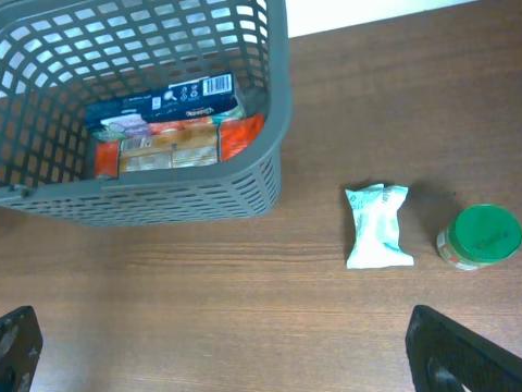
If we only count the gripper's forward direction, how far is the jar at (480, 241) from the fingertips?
27.1 centimeters
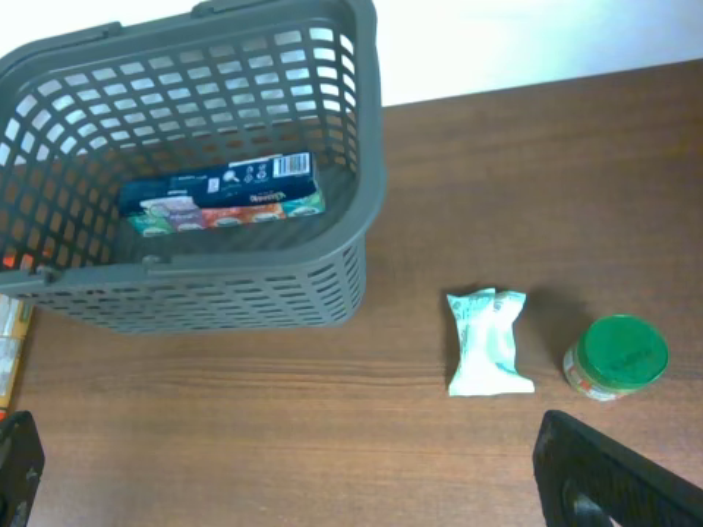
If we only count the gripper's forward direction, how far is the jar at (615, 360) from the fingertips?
28.1 centimeters
